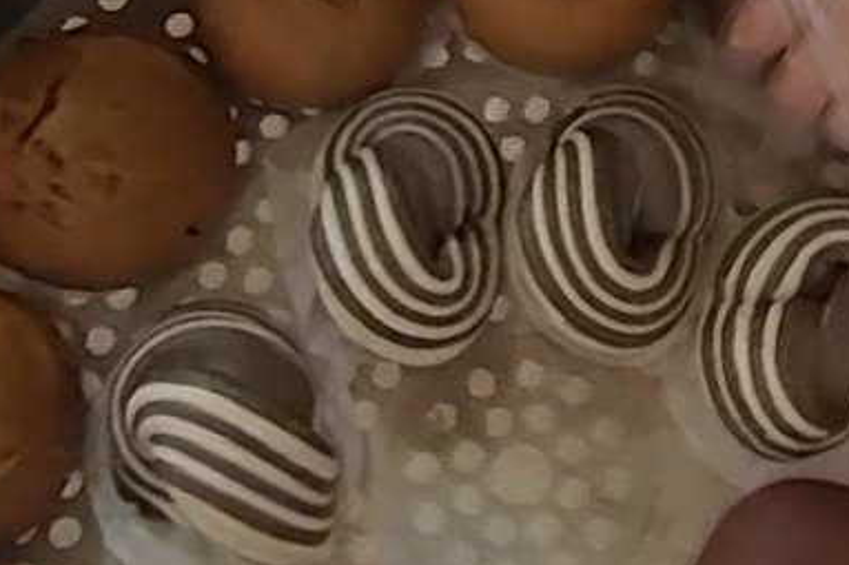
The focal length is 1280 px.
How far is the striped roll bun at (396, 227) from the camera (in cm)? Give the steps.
Opposite edges: (405, 87), (405, 366)
True size ≈ 9.6 cm
Size in the image = 366 - 87 = 279 px
Distance = focal length × true size / size in the image = 1280 × 9.6 / 279 = 44.0 cm
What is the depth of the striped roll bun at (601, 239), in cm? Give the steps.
Opposite edges: (613, 84), (613, 362)
True size ≈ 9.5 cm
Size in the image = 362 - 84 = 278 px
Distance = focal length × true size / size in the image = 1280 × 9.5 / 278 = 43.7 cm
